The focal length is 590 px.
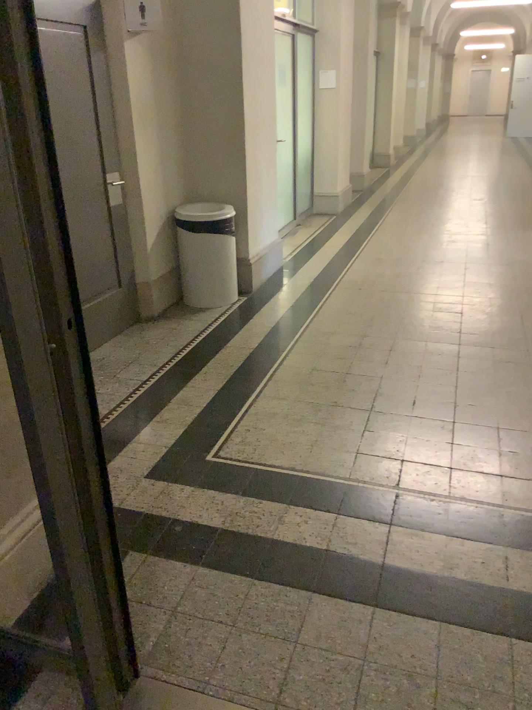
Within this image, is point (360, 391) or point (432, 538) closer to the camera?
point (432, 538)

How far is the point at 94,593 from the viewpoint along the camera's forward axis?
4.40 ft

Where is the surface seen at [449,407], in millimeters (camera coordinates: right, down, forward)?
(940, 309, 2998)

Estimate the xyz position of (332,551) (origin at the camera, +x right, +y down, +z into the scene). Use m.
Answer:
(0.24, 0.72, 2.07)

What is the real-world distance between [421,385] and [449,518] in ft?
3.66

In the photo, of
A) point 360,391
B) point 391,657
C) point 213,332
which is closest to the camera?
point 391,657

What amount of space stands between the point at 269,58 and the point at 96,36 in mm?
1471

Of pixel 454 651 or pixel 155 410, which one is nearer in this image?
pixel 454 651

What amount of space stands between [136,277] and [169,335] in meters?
0.49

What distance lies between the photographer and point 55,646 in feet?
5.64

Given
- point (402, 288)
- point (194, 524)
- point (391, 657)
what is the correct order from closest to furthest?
point (391, 657) < point (194, 524) < point (402, 288)

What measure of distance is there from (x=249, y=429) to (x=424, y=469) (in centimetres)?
84

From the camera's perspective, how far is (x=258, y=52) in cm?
434

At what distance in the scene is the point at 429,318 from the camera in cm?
417

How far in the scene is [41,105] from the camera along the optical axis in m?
1.06

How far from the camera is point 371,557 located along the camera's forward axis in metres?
2.04

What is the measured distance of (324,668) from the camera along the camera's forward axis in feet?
5.42

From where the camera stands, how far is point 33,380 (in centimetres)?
108

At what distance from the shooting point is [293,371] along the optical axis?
3438mm

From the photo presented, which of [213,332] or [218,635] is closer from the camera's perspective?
[218,635]

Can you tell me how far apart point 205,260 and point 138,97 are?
3.92 feet

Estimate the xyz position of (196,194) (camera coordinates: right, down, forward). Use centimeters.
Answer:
(-55, -123, 473)

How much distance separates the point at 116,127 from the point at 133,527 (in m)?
2.58
